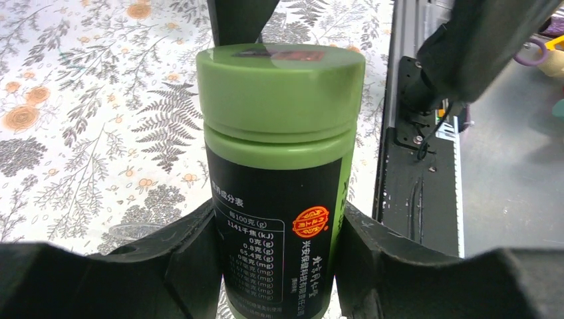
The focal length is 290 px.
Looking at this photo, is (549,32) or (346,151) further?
(549,32)

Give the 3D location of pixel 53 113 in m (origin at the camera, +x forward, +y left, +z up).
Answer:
(0.410, 0.333, 0.071)

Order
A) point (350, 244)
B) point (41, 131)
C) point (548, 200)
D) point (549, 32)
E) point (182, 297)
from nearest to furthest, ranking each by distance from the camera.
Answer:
point (182, 297) → point (350, 244) → point (41, 131) → point (548, 200) → point (549, 32)

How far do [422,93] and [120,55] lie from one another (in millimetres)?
500

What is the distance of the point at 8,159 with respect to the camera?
375mm

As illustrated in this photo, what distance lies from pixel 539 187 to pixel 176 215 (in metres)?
0.590

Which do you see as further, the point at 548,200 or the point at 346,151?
the point at 548,200

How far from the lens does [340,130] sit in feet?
0.291

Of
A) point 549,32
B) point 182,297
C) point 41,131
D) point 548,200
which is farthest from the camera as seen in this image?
point 549,32

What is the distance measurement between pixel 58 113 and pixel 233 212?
0.451m

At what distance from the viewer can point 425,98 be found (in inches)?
18.43

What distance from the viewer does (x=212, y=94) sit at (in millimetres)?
85

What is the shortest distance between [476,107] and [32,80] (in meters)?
0.752

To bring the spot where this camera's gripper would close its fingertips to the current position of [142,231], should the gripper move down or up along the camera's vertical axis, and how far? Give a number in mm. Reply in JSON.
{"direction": "down", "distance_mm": 70}

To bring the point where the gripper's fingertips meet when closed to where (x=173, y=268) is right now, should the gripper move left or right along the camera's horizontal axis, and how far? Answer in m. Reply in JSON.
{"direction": "left", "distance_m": 0.025}

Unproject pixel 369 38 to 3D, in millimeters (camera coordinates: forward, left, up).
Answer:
(573, -173, 251)

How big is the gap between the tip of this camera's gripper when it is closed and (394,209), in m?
0.330

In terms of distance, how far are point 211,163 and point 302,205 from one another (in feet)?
0.112

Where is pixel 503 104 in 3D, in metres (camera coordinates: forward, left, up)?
(0.552, -0.429, 0.113)

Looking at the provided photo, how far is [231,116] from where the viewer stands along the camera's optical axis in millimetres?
84

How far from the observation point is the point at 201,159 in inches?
16.33

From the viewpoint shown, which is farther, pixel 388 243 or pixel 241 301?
pixel 241 301

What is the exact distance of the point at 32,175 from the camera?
0.371 metres

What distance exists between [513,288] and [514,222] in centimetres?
54.0

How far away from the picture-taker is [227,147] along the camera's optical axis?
0.290 ft

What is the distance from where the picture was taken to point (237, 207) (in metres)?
0.094

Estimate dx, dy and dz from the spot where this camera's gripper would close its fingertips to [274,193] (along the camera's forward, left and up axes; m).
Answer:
(-0.061, 0.001, 0.009)
